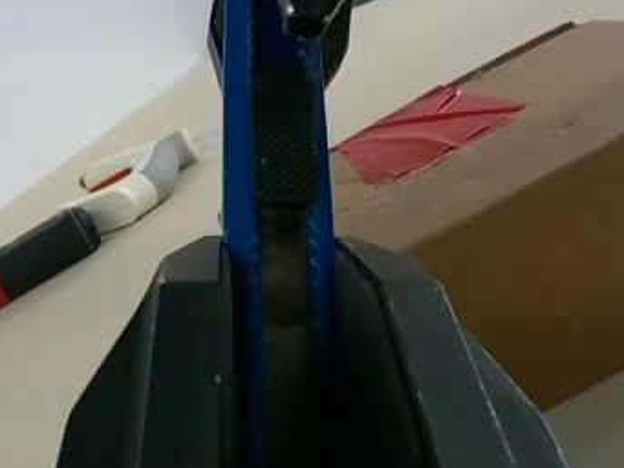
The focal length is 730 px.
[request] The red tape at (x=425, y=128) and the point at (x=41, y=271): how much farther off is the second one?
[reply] by 8.2 inches
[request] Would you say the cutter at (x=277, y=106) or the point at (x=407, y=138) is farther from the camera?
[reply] It would be the point at (x=407, y=138).
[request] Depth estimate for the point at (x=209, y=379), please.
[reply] The point at (x=209, y=379) sits about 2.6 inches away.
